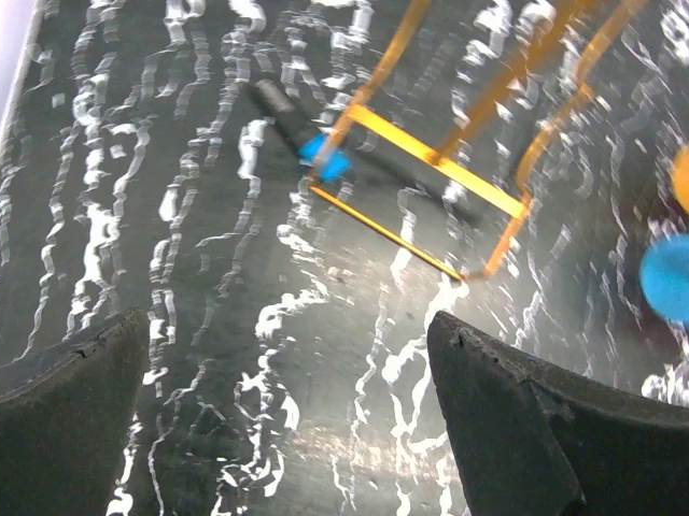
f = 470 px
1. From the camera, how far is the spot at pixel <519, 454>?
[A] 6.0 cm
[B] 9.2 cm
B
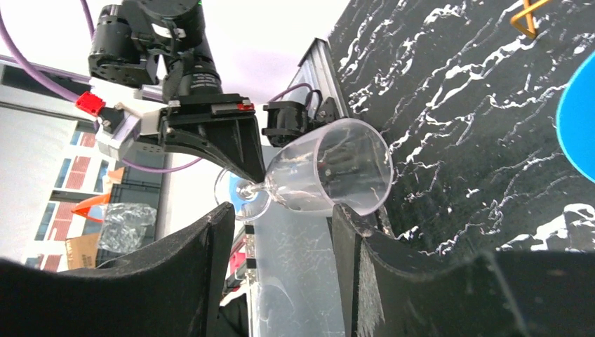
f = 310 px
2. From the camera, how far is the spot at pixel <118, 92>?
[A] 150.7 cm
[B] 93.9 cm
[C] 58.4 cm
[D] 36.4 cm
D
